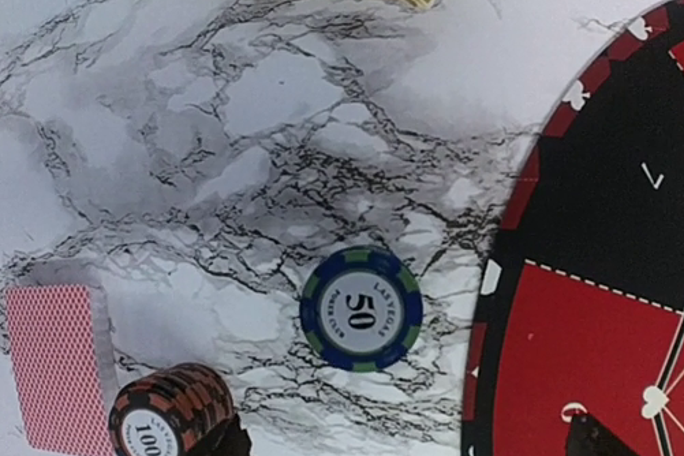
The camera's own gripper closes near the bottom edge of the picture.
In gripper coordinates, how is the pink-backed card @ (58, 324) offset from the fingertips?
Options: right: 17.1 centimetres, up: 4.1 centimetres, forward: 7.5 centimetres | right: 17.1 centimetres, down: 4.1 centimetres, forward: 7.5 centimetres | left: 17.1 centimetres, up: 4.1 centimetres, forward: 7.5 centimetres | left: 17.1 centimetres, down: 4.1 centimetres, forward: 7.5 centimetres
left: 17.1 centimetres, down: 4.1 centimetres, forward: 7.5 centimetres

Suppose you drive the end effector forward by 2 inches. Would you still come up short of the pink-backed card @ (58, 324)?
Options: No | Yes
Yes

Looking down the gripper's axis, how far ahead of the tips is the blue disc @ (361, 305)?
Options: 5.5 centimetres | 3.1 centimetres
5.5 centimetres

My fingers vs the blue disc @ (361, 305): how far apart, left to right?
Left: 1.4 centimetres.

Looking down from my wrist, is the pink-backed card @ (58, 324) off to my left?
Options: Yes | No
Yes

